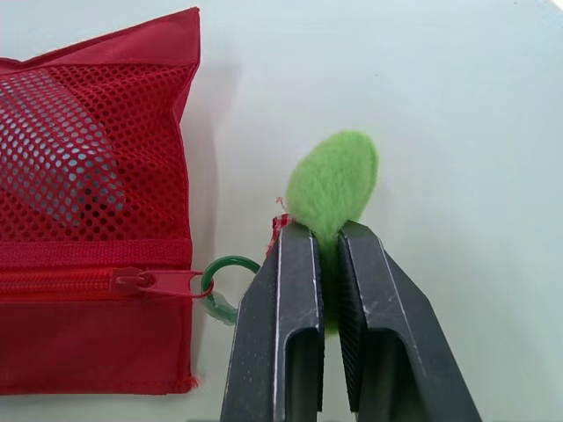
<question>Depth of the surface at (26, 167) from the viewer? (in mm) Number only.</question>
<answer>130</answer>
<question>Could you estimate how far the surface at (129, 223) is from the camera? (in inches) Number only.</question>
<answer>4.9</answer>
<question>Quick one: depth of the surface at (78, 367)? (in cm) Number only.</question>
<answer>10.8</answer>
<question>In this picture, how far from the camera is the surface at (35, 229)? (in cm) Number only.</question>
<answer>12.2</answer>
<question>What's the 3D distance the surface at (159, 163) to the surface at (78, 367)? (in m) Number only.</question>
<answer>0.076</answer>
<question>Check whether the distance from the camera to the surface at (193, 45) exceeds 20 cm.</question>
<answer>nope</answer>
